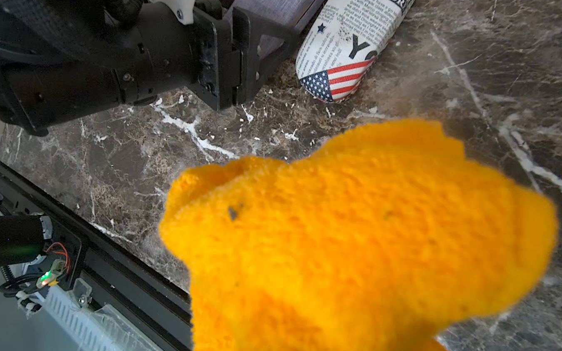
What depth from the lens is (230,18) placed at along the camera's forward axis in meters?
0.20

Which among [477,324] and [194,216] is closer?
[194,216]

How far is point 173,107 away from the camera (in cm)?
36.2

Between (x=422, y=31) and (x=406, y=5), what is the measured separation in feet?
0.09

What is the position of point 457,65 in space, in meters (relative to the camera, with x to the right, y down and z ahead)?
(0.143, -0.083, 0.213)

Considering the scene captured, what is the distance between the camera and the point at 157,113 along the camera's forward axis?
1.228 feet

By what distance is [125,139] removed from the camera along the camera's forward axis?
0.40 m

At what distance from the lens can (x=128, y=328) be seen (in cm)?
35.3

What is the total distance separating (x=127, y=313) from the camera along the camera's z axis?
0.36 metres

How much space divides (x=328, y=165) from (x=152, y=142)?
353 millimetres

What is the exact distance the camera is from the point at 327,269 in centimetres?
6.1

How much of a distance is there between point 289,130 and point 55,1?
0.19 m

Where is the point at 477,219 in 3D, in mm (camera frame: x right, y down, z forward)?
(44, 9, 60)

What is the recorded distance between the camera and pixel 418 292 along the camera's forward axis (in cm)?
6.1

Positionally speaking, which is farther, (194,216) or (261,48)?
(261,48)

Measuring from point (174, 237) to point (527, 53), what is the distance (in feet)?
0.85

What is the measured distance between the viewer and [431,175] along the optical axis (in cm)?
6.4

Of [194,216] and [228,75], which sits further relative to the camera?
[228,75]

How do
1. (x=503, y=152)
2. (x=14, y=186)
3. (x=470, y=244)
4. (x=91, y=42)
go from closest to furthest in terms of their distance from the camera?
(x=470, y=244), (x=91, y=42), (x=503, y=152), (x=14, y=186)

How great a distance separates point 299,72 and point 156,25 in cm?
11.5

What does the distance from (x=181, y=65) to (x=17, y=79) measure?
0.09m

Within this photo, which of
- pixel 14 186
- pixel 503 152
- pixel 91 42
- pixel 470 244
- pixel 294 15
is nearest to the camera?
pixel 470 244

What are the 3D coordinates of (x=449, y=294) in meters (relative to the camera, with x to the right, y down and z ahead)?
(0.037, 0.024, 0.060)
